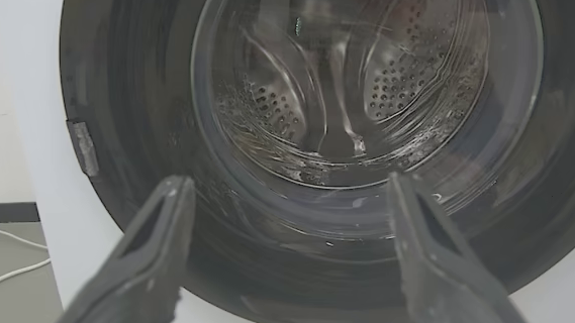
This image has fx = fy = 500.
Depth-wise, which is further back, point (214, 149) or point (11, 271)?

Point (11, 271).

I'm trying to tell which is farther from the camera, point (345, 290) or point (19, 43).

Point (345, 290).

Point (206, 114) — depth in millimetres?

Around 456 millimeters.

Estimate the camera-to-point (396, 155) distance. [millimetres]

Around 514 millimeters.

